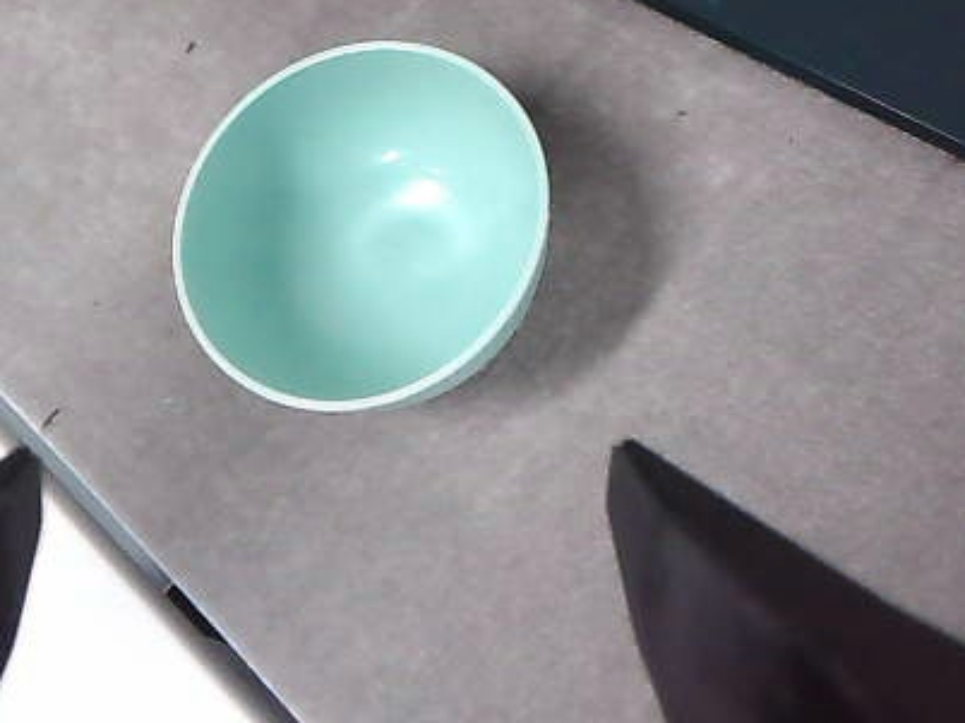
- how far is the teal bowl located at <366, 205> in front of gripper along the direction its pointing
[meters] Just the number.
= 0.248
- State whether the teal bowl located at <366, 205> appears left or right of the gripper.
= right
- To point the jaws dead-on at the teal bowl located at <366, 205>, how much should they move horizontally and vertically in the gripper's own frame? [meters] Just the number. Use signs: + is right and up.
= [0.014, -0.059]
